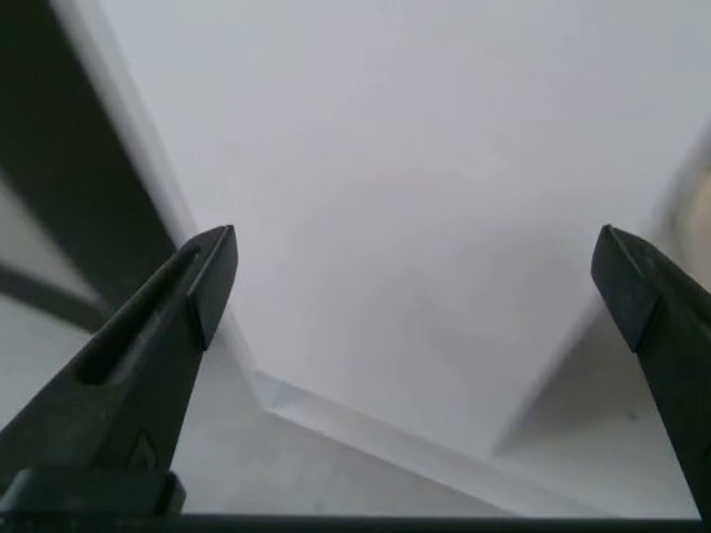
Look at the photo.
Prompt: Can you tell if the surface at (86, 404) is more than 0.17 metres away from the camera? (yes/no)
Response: No.

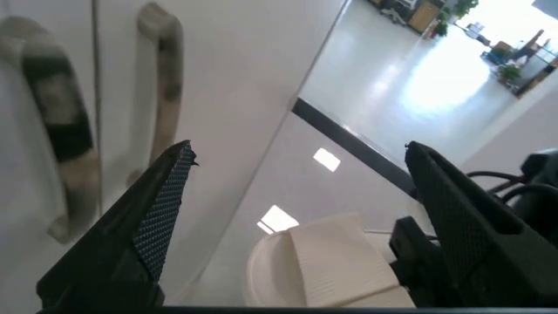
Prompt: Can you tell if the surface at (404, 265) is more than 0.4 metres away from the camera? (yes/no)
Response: No.

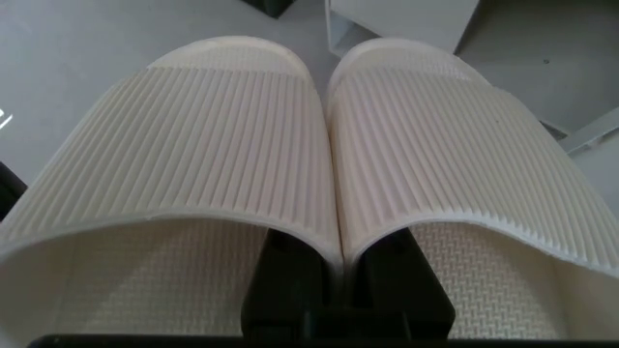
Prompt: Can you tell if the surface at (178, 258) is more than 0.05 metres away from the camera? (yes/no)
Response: Yes.

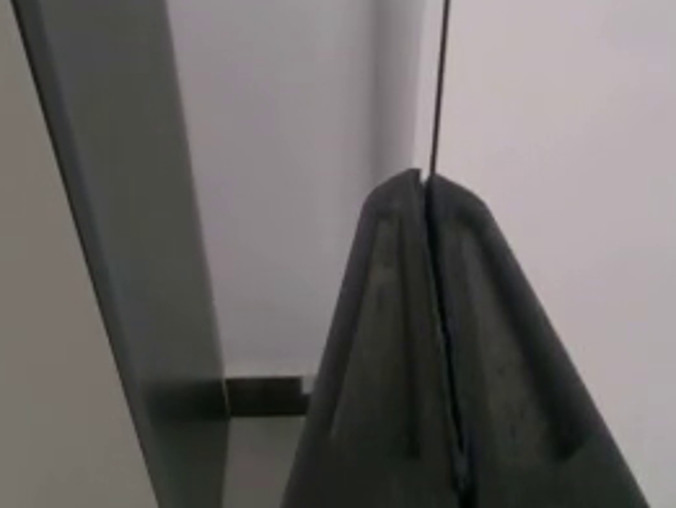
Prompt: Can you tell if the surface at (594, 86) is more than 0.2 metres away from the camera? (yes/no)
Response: Yes.

